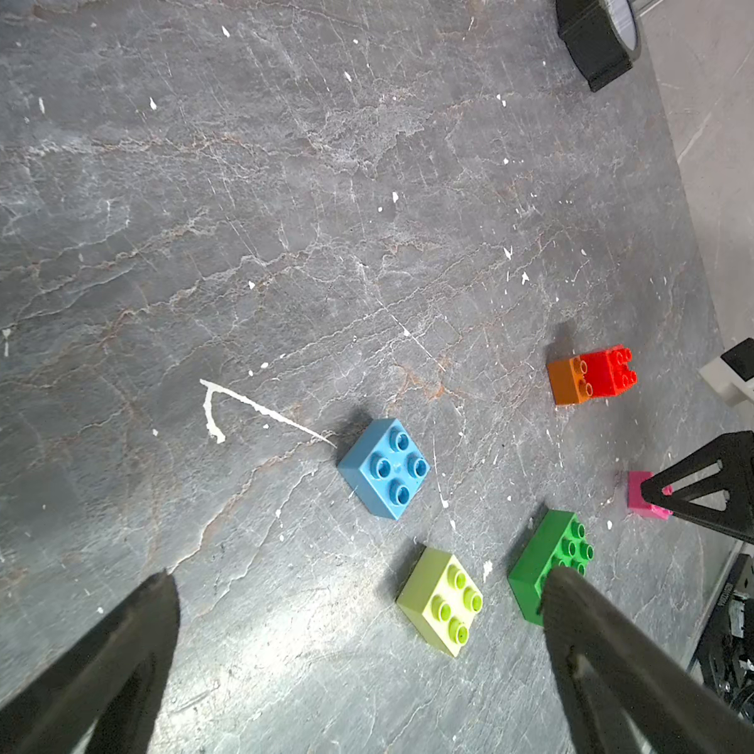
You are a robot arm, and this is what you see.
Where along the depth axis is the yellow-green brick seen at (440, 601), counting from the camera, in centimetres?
20.0 centimetres

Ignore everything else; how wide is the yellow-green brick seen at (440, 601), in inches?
1.5 inches

